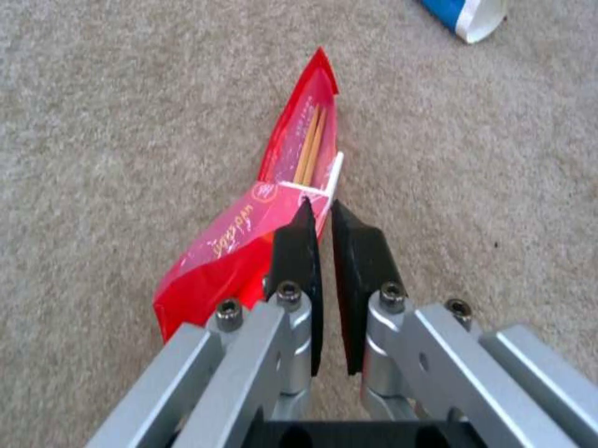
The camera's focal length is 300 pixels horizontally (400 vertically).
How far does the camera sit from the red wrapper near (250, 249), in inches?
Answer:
6.7in.
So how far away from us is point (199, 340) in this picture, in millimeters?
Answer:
73mm.
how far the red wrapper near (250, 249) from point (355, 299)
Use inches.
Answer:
3.5in.
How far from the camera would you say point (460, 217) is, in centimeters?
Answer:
23.9cm.
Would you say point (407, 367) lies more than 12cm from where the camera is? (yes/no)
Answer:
No.
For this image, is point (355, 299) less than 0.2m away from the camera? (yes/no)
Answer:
Yes.
